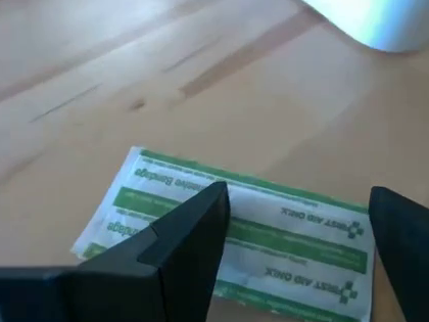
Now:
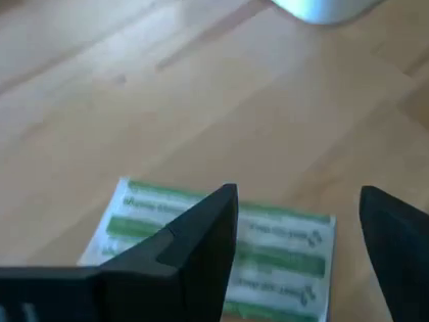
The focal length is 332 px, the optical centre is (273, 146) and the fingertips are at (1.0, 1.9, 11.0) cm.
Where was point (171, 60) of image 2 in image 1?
[199, 83]
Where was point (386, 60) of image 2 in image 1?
out of view
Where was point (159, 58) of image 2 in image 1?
[184, 79]
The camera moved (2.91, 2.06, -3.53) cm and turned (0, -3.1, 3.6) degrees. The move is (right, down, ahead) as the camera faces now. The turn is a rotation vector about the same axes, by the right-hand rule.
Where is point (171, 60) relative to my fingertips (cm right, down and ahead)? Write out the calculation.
In image 1: (199, 83)
Lens distortion: small
Without the rotation = (199, 83) rotated by (0, 3.1, -3.6) degrees = (214, 88)
Disparity in x = 214 - 171 = 43 px
Pixels from centre = 214 - 273 = -59 px
Depth = (focal length × move right - pixels from centre × move ahead) / disparity = (332 × 2.91 - (-59) × (-3.53)) / 43 = (966.12 - 208.27) / 43 = 757.85 / 43 = 17.6 cm
Right of the camera = (x - centre x) × depth / focal length = (171 - 273) × 17.6 / 332 = -5.4 cm
Down from the camera = (y - centre y) × depth / focal length = (60 - 146) × 17.6 / 332 = -4.6 cm
From the fingertips = (right, down, depth) - fingertips = (-5.4, -4.6, 17.6) - (1.0, 1.9, 11.0) = (-6.4, -6.5, 6.6) cm
Would closing now pinch that exact spot? no
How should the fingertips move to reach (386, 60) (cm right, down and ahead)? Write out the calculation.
In image 1: out of view, so can't triangulate
Estimated depth ≈ 16.9 cm
Right of the camera = (x - centre x) × depth / focal length = (386 - 273) × 16.9 / 332 = 5.8 cm
Down from the camera = (y - centre y) × depth / focal length = (60 - 146) × 16.9 / 332 = -4.4 cm
From the fingertips = (right, down, depth) - fingertips = (5.8, -4.4, 16.9) - (1.0, 1.9, 11.0) = (4.8, -6.3, 5.9) cm
Would closing now pinch that exact spot? no
